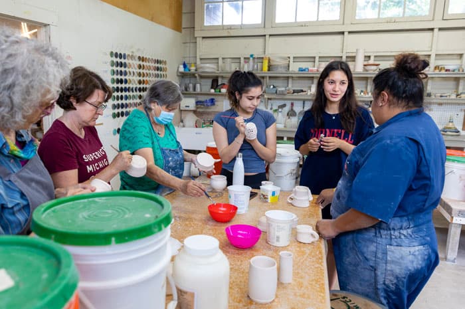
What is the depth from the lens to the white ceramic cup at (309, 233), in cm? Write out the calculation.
Edge pixels: (296, 236), (319, 236)
Actual size across the view ≈ 9.9 cm
Apparent size = 319 − 296 = 23 px
Focal length ≈ 320 px
Depth = focal length × actual size / apparent size = 320 × 9.9 / 23 = 137.7 cm
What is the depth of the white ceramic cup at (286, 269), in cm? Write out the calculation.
Edge pixels: (286, 250), (285, 283)
Actual size across the view ≈ 11.1 cm
Apparent size = √((286 − 285)² + (283 − 250)²) = 33 px
Depth = focal length × actual size / apparent size = 320 × 11.1 / 33 = 107.6 cm
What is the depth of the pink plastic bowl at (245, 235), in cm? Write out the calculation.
Edge pixels: (225, 232), (261, 232)
Actual size across the view ≈ 14.8 cm
Apparent size = 261 − 225 = 36 px
Depth = focal length × actual size / apparent size = 320 × 14.8 / 36 = 131.6 cm
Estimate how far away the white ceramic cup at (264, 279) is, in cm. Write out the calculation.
Edge pixels: (264, 255), (261, 303)
Actual size across the view ≈ 14.5 cm
Apparent size = √((264 − 261)² + (303 − 255)²) = 48 px
Depth = focal length × actual size / apparent size = 320 × 14.5 / 48 = 96.7 cm
